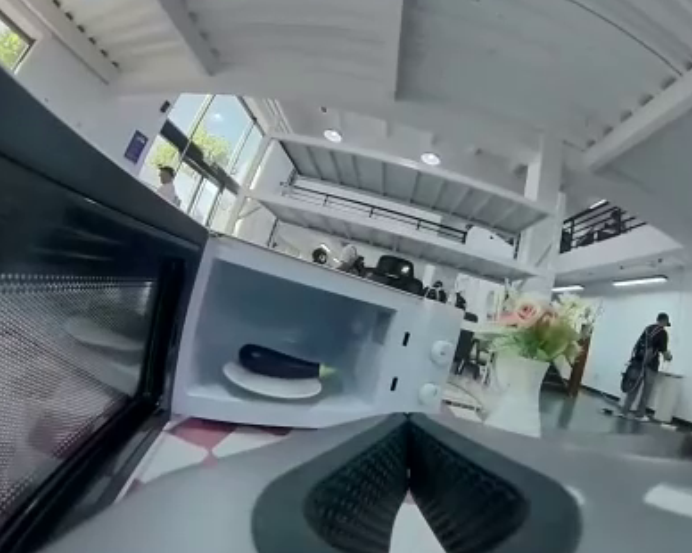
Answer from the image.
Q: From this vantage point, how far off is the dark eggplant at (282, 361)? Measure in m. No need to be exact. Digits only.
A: 0.4
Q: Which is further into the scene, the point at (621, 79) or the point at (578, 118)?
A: point at (578, 118)
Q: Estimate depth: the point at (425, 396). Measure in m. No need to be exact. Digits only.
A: 0.4
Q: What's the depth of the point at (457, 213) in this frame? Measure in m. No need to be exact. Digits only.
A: 1.9
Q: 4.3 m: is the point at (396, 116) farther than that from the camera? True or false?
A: False.
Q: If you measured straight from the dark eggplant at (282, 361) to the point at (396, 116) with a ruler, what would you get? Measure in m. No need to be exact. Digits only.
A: 2.3
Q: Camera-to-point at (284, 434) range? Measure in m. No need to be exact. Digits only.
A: 0.4
